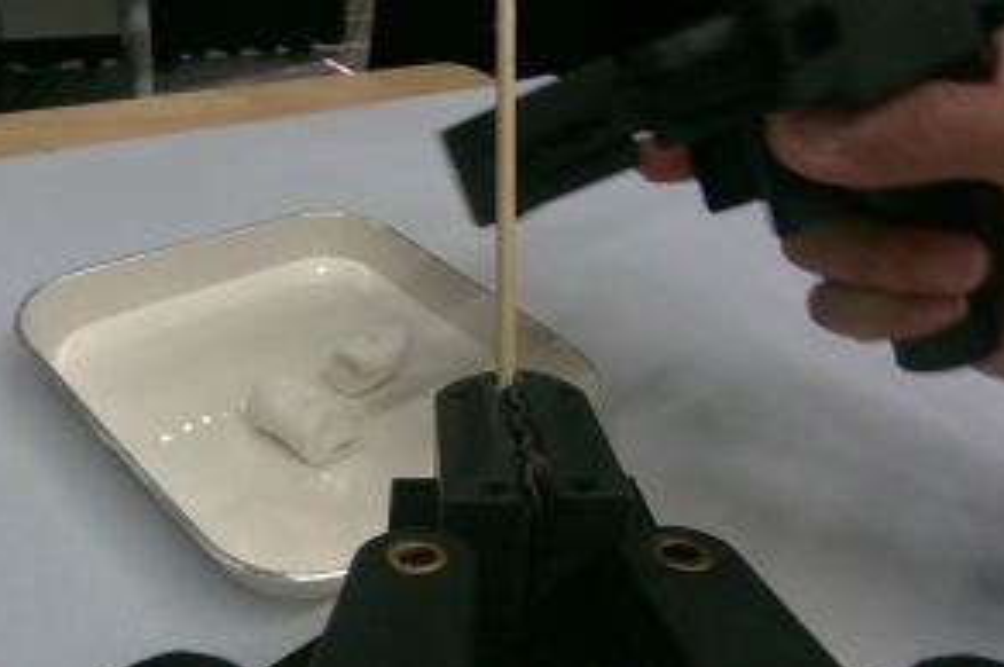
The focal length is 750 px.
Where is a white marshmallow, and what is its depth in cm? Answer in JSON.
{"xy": [293, 410], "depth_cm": 22.4}
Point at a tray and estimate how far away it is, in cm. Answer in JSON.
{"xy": [163, 328], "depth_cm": 26.0}
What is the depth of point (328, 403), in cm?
22.9
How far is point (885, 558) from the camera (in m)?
0.244
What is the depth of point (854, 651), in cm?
21.2
